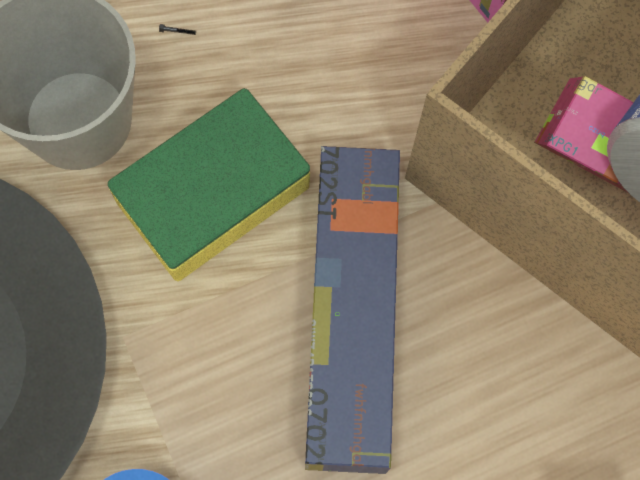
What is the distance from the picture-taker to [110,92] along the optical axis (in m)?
0.659

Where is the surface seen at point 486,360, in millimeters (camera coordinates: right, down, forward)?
(93, 67, 620)

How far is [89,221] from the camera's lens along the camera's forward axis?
2.098 ft

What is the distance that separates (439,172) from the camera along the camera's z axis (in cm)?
60.5

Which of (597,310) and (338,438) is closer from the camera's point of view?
(338,438)

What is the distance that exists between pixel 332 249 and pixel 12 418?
19.6 centimetres

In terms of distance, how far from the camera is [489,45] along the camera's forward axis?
563 millimetres

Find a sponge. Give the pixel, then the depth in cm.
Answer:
[210,183], 61.2 cm

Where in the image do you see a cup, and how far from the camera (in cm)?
(66,79), 66.1 cm

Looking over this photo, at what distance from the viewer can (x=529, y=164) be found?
52.5cm

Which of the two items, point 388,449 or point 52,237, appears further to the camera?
point 52,237

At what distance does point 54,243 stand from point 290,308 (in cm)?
13.6

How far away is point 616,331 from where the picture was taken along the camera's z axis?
0.614 meters

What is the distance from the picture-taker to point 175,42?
0.673 meters

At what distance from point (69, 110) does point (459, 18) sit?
0.242 metres

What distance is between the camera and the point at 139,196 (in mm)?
610

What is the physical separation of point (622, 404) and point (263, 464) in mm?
201

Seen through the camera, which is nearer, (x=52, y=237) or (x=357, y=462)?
(x=357, y=462)

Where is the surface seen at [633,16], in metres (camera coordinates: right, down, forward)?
(0.192, -0.137, 0.680)
